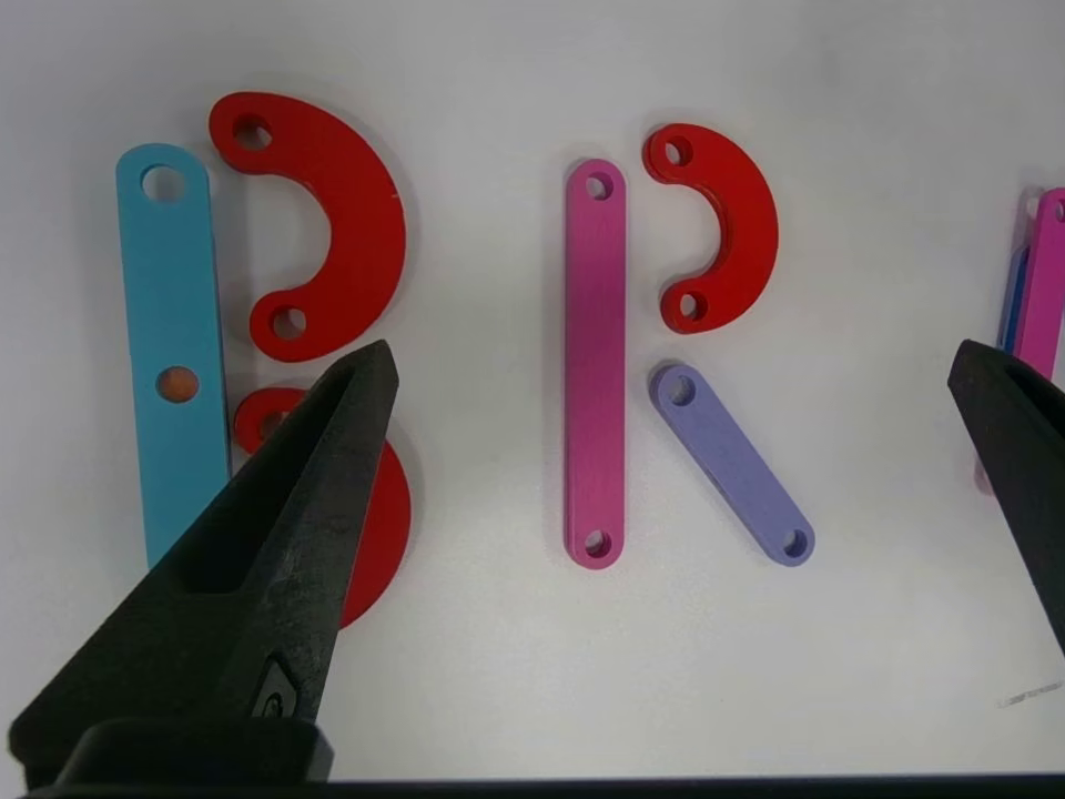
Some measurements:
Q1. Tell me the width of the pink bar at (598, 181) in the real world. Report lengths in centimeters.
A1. 1.9 centimeters

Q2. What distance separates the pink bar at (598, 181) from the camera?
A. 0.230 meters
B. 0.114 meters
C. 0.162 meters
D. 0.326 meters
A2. A.

